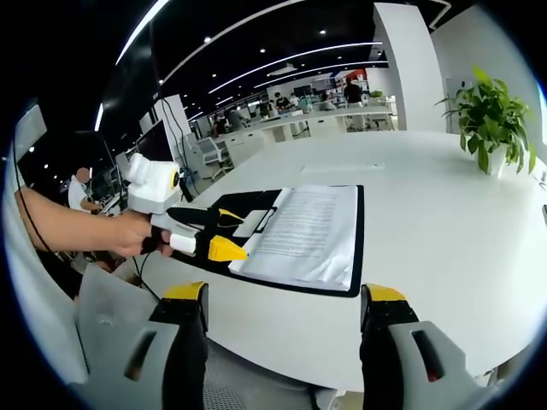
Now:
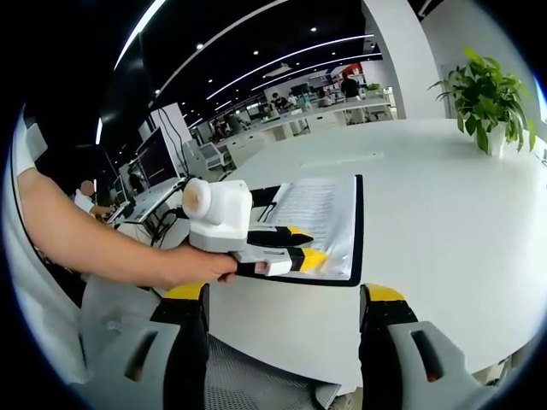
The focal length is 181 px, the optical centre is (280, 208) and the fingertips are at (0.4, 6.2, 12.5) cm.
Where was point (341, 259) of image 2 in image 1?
[341, 270]
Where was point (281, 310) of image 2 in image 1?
[281, 316]
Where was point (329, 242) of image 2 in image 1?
[329, 250]
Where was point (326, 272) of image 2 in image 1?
[325, 281]
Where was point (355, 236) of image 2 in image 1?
[356, 247]
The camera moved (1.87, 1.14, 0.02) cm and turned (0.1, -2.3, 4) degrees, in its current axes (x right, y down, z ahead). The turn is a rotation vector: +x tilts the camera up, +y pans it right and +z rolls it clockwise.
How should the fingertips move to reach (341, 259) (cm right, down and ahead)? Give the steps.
In image 1: (341, 270)
Lens distortion: too large to triangulate
Depth: about 23.7 cm
Right of the camera: about 8.5 cm
Down from the camera: about 7.1 cm
From the fingertips = (right, down, depth) - fingertips = (8.5, 7.1, 23.7) - (0.4, 6.2, 12.5) = (8.1, 0.9, 11.2) cm
Between the fingers? no
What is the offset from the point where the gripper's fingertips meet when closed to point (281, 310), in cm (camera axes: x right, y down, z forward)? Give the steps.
In image 1: (281, 316)
Lens distortion: large, but it mostly cancels out here
Without the rotation = (281, 316) rotated by (-0.1, 2.3, -4) degrees = (296, 316)
Disparity in x = 296 - 281 = 15 px
Pixels from centre = 296 - 280 = 16 px
Depth = (focal length * move right - pixels from centre * move ahead) / disparity = (181 * 1.87 - 16 * 0.02) / 15 = (338.47 - 0.32) / 15 = 338.15 / 15 = 22.5 cm
Right of the camera: about 0.1 cm
Down from the camera: about 14.3 cm
From the fingertips = (right, down, depth) - fingertips = (0.1, 14.3, 22.5) - (0.4, 6.2, 12.5) = (-0.3, 8.1, 10.0) cm
Between the fingers? no
